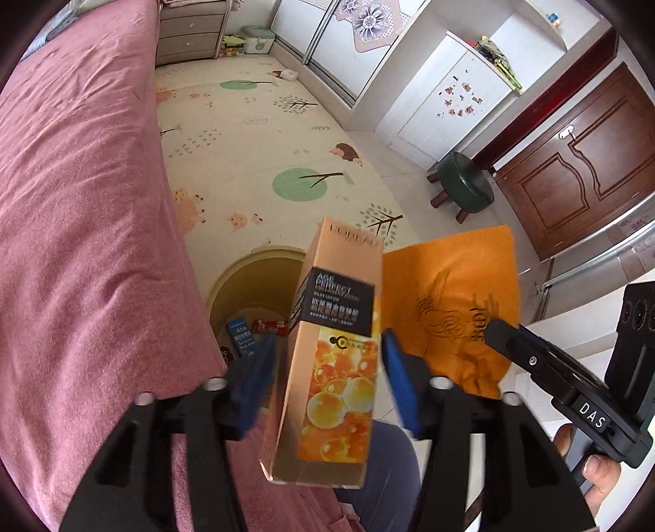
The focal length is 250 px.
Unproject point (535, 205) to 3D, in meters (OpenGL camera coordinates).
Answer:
(1.823, 0.602, -1.599)

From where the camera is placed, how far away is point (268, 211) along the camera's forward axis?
2.502 feet

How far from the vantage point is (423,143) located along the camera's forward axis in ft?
3.687

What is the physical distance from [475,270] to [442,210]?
1192 mm

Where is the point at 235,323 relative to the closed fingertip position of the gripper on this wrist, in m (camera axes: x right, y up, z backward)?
(-0.219, -0.083, -0.427)

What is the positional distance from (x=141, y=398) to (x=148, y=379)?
1.71 inches

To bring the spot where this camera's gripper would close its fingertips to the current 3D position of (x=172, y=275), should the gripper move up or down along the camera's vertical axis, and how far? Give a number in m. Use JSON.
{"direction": "up", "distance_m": 0.034}

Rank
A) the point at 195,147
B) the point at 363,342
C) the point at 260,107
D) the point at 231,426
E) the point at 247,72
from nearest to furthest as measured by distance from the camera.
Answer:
the point at 231,426 < the point at 363,342 < the point at 195,147 < the point at 260,107 < the point at 247,72

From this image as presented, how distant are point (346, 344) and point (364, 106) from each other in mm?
1247

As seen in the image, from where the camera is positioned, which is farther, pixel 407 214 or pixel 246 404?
pixel 407 214

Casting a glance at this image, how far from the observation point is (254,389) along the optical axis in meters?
0.079

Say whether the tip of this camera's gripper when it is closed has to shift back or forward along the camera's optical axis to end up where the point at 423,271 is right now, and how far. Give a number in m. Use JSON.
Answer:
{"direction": "forward", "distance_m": 0.046}

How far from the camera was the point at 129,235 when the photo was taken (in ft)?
0.402

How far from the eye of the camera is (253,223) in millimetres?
727

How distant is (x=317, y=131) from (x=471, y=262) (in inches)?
42.75

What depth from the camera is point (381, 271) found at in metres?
0.123

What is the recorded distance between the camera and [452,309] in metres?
0.157

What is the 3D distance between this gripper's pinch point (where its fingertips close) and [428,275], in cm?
9.1

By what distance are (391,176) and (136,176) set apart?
44.65 inches

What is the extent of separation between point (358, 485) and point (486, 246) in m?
0.167

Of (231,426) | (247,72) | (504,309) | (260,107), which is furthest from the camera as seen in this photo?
(247,72)

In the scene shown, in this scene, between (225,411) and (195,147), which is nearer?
(225,411)

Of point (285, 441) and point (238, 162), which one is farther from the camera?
point (238, 162)

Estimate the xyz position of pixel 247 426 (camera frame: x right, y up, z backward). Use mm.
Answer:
(-26, -49, -67)

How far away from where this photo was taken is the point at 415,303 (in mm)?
178

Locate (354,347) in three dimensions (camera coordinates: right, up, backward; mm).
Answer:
(10, -30, -99)

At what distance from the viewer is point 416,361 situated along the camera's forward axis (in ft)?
0.294
